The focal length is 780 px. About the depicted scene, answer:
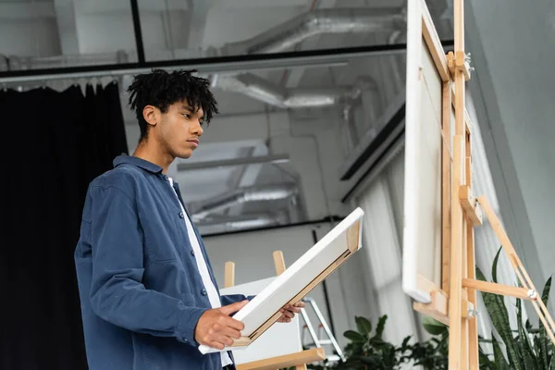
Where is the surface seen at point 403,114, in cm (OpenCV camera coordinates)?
(93, -52, 570)

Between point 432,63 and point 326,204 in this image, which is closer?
point 432,63

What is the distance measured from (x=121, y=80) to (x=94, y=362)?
11.4ft

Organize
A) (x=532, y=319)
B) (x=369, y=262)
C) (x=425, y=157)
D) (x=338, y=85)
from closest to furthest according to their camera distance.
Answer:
(x=425, y=157)
(x=532, y=319)
(x=338, y=85)
(x=369, y=262)

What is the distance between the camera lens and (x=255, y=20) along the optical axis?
429cm

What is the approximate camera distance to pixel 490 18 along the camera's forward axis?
13.6 feet

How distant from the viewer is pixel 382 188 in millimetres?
6934

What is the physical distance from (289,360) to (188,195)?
5.03m

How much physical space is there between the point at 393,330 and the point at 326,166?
1.65m

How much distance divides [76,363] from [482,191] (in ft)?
8.07

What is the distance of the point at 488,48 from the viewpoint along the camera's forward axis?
13.7 ft

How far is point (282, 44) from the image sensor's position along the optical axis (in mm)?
4285

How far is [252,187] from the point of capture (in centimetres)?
745

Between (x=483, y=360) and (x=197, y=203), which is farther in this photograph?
(x=197, y=203)

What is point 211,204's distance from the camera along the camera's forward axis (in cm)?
766

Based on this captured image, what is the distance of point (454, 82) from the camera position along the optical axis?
5.41ft

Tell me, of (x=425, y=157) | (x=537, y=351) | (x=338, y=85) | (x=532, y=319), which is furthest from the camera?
(x=338, y=85)

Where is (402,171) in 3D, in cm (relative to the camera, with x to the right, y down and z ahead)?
(103, -11, 638)

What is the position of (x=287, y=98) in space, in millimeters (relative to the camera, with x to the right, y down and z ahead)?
(72, -643, 5770)

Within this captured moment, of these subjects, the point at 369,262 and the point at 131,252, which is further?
the point at 369,262

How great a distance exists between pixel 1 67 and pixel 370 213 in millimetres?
4098

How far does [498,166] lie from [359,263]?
3.76 meters

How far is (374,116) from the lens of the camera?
602 cm
